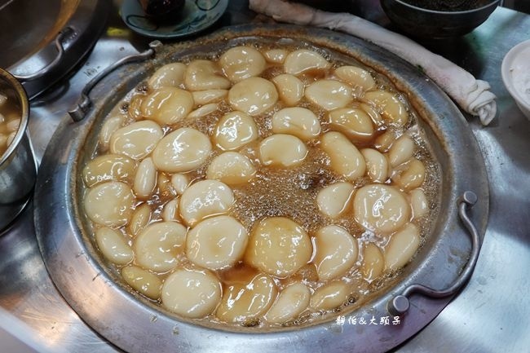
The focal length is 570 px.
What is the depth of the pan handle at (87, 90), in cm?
80.9
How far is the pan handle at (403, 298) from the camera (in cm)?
61.4
